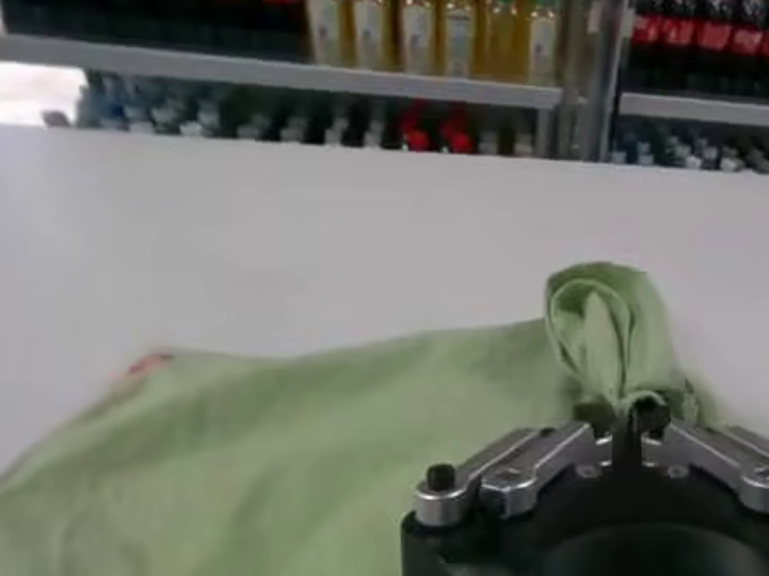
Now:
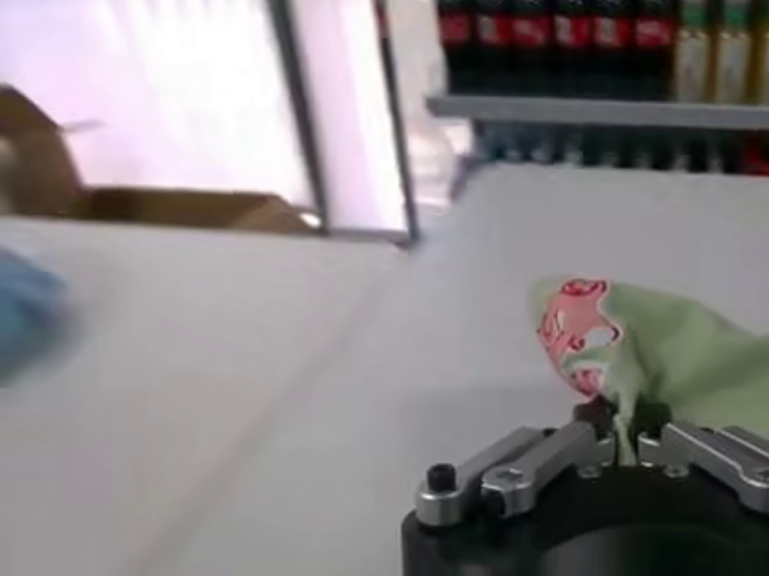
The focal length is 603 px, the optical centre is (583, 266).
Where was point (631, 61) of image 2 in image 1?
[255, 14]
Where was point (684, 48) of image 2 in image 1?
[314, 5]
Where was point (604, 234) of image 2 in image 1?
[56, 208]
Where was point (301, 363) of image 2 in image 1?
out of view
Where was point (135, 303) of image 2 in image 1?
out of view
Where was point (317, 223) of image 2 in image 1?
out of view
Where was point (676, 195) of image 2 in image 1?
[187, 164]
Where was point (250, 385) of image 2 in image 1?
out of view
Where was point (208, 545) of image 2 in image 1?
out of view
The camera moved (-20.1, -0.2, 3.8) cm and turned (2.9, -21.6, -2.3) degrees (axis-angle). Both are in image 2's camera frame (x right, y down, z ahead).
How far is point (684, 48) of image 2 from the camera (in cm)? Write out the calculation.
Same point in image 1: (314, 5)
Lens distortion: small
Without the rotation = (314, 5) rotated by (-2.9, 21.6, 2.3) degrees = (569, 55)
Disparity in x = 569 - 684 = -115 px
Pixels from centre = 569 - 583 = -14 px
Depth = (focal length * move right - pixels from centre * move ahead) / disparity = (603 * (-20.1) - (-14) * 3.8) / (-115) = (-12120.3 - (-53.2)) / (-115) = -12067.1 / (-115) = 104.9 cm
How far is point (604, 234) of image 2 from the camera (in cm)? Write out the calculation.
Same point in image 1: (56, 208)
Lens distortion: small
Without the rotation = (56, 208) rotated by (-2.9, 21.6, 2.3) degrees = (371, 235)
Disparity in x = 371 - 604 = -233 px
Pixels from centre = 371 - 583 = -212 px
Depth = (focal length * move right - pixels from centre * move ahead) / disparity = (603 * (-20.1) - (-212) * 3.8) / (-233) = (-12120.3 - (-805.6)) / (-233) = -11314.7 / (-233) = 48.6 cm
